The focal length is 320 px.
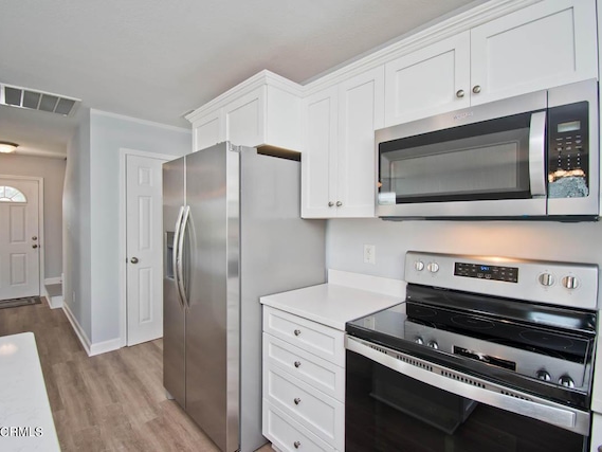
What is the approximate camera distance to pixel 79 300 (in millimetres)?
3468

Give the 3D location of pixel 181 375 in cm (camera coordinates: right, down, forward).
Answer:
(-82, 102, 216)

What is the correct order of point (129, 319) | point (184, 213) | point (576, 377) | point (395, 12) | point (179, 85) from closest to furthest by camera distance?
point (576, 377) → point (395, 12) → point (184, 213) → point (179, 85) → point (129, 319)

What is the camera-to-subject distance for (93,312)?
10.2 feet

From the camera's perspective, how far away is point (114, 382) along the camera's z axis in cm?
259

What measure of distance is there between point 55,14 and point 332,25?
1.44 meters

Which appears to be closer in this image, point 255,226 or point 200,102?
point 255,226

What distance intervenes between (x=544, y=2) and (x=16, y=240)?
6.99m

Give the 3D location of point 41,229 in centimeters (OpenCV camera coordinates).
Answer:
(-456, 6, 540)

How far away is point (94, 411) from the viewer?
7.20ft

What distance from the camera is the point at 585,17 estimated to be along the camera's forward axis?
1107 mm

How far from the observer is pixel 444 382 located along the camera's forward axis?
1.10 m

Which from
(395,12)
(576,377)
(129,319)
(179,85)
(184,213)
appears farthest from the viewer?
(129,319)

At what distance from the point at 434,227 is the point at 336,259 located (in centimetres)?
71

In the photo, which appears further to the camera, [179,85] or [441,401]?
[179,85]

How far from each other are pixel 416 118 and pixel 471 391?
113 cm

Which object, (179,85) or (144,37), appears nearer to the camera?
(144,37)

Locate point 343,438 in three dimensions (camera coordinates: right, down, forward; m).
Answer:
(0.19, 0.95, 1.43)

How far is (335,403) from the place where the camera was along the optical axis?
1.46 metres

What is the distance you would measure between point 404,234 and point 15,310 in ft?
18.3

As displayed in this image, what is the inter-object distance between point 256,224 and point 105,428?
1678mm

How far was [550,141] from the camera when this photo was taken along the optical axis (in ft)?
3.76

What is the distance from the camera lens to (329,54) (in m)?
2.05
